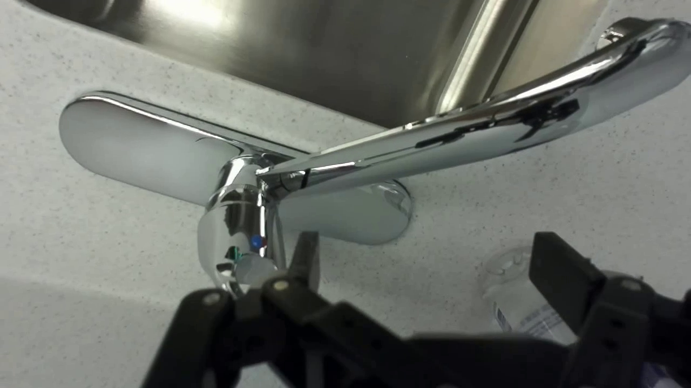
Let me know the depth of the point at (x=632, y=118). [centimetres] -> 31.5 cm
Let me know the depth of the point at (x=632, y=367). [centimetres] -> 7.7 cm
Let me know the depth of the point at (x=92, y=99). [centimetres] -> 25.5 cm
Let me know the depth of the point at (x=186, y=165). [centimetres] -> 27.7 cm
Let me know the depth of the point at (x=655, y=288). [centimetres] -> 40.4 cm
